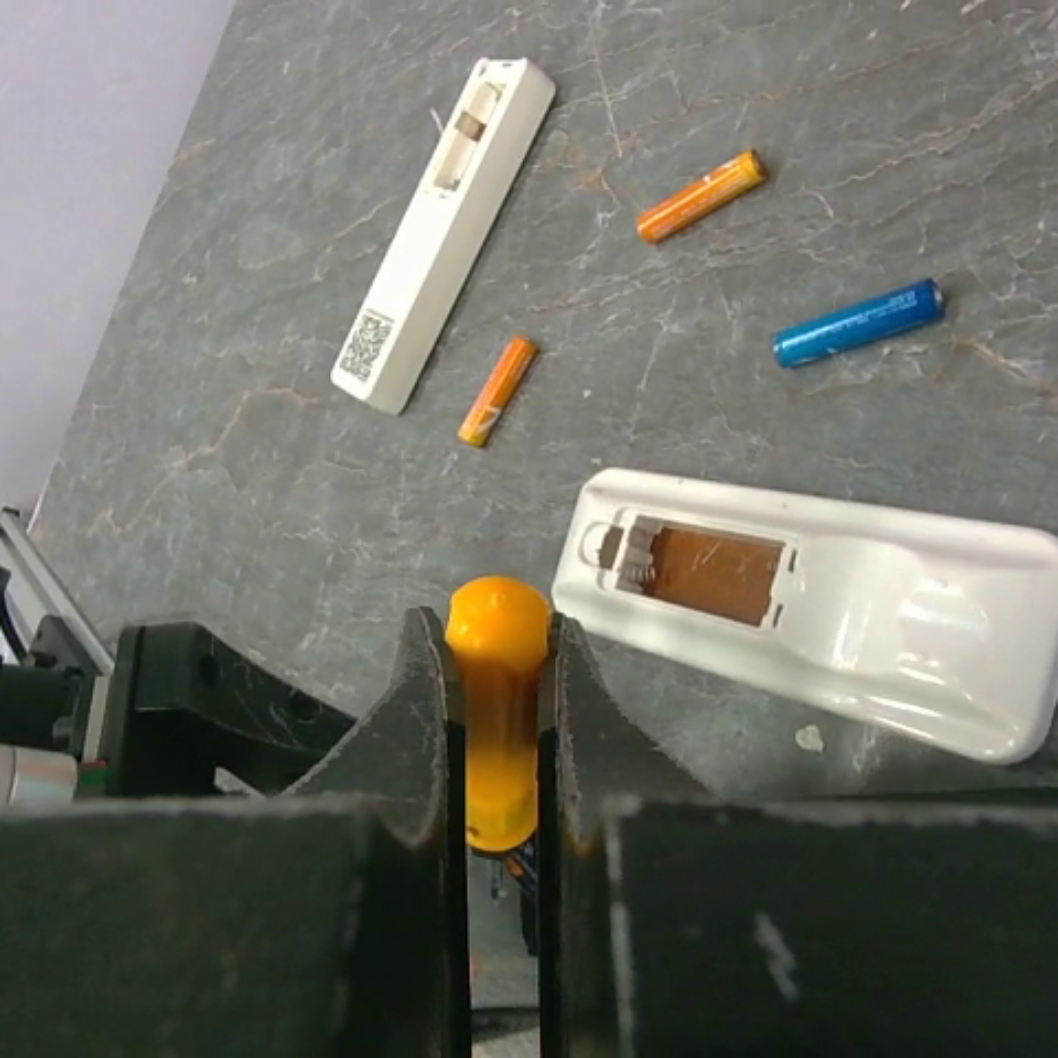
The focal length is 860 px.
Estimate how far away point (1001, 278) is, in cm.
20.7
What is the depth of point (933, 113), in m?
0.23
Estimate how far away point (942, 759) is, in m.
0.19
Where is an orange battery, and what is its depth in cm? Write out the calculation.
Position in the image: (739, 175)
Edge pixels: (638, 233), (759, 164)
Apparent size = sqrt((759 - 638)**2 + (233 - 164)**2) = 139 px
Real size ~ 4.3 cm
Distance from the camera = focal length * real size / apparent size = 860 * 4.3 / 139 = 26.6 cm
